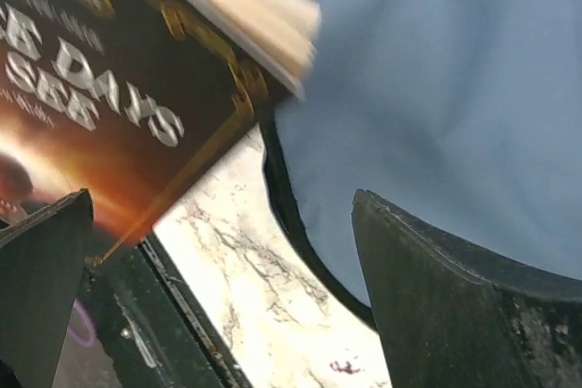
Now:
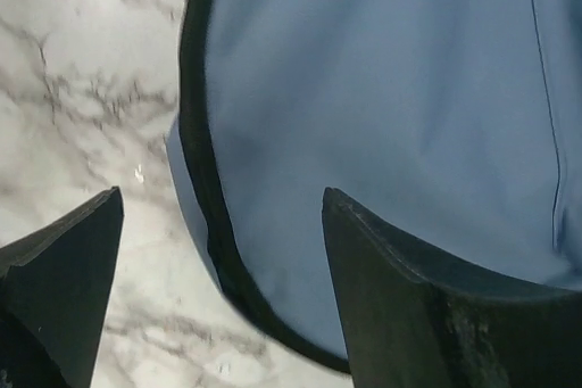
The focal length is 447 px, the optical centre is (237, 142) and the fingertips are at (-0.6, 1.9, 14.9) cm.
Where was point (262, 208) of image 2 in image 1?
[305, 152]
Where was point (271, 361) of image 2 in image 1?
[328, 310]
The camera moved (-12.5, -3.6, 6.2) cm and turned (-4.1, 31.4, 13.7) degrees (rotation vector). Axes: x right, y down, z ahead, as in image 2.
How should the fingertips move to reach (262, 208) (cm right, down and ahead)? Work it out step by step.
In image 1: (305, 152)
Lens distortion: small
Corrected for the turn = (305, 152) rotated by (4.1, -31.4, -13.7) degrees = (48, 133)
Disparity in x = 48 - 262 = -214 px
Pixels from centre = 48 - 237 = -189 px
Depth = (focal length × move right - pixels from centre × move ahead) / disparity = (447 × (-12.5) - (-189) × 6.2) / (-214) = (-5587.5 - (-1171.8)) / (-214) = -4415.7 / (-214) = 20.6 cm
Right of the camera = (x - centre x) × depth / focal length = (262 - 237) × 20.6 / 447 = 1.2 cm
Down from the camera = (y - centre y) × depth / focal length = (208 - 142) × 20.6 / 447 = 3.0 cm
Offset = (right, down, depth) - fingertips = (1.2, 3.0, 20.6) - (-0.6, 1.9, 14.9) = (1.8, 1.1, 5.7) cm
Would closing now pinch that exact spot? no
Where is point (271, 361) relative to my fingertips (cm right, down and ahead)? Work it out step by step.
In image 1: (328, 310)
Lens distortion: small
Corrected for the turn = (328, 310) rotated by (4.1, -31.4, -13.7) degrees = (113, 280)
Disparity in x = 113 - 271 = -158 px
Pixels from centre = 113 - 237 = -124 px
Depth = (focal length × move right - pixels from centre × move ahead) / disparity = (447 × (-12.5) - (-124) × 6.2) / (-158) = (-5587.5 - (-768.8)) / (-158) = -4818.7 / (-158) = 30.5 cm
Right of the camera ≈ 2.3 cm
Down from the camera ≈ 15.1 cm
Offset = (right, down, depth) - fingertips = (2.3, 15.1, 30.5) - (-0.6, 1.9, 14.9) = (2.9, 13.2, 15.6) cm
Would closing now pinch that exact spot? no
